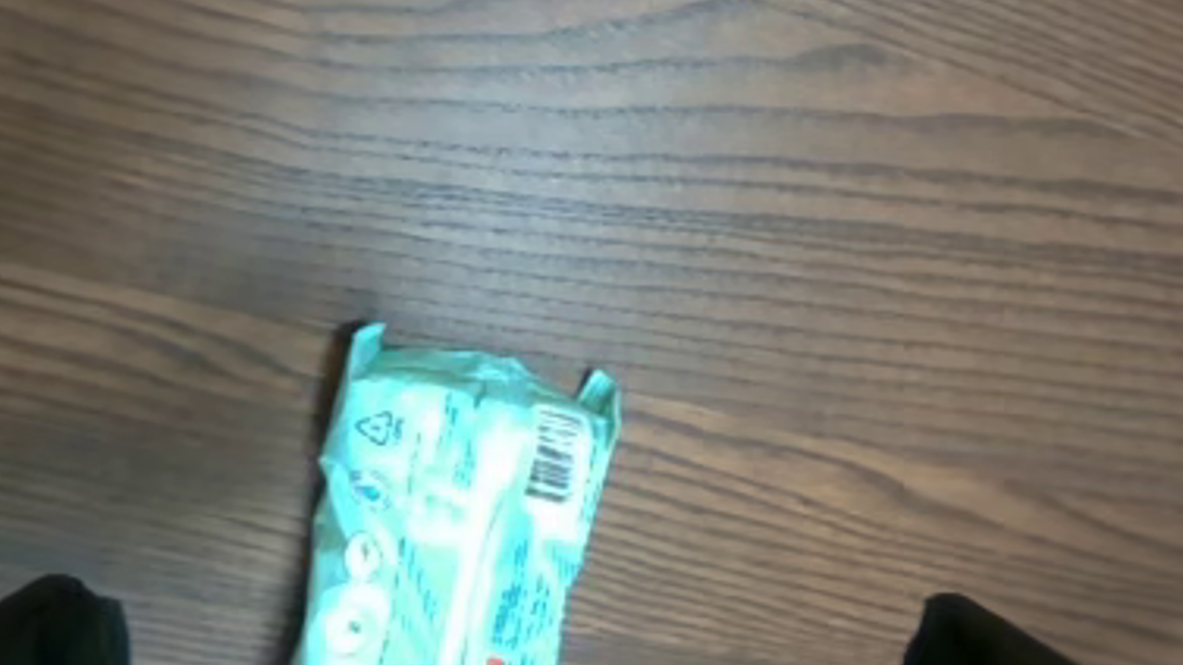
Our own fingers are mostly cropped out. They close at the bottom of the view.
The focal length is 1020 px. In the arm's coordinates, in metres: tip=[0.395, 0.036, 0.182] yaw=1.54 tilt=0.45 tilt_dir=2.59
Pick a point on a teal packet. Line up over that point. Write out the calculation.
Teal packet: at (462, 459)
Where the gripper would land: (344, 359)
Error right in the picture ≈ 0.030 m
Error up in the picture ≈ -0.025 m
Picture right, in the arm's axes = (cos(yaw), sin(yaw)) = (cos(1.54), sin(1.54)) = (0.031, 1.000)
Picture up, in the arm's axes = (-sin(yaw), cos(yaw)) = (-1.000, 0.031)
Move = error right · picture right + error up · picture up = 0.030 · (0.031, 1.000) + (-0.025) · (-1.000, 0.031) = (0.026, 0.029) m
New position = tip + move = (0.395, 0.036) + (0.026, 0.029) = (0.421, 0.065) m
Length of the move = √(0.026² + 0.029²) = 0.039 m
Lined up before moving (within 0.02 m)? 0.039 ≥ 0.02, so no
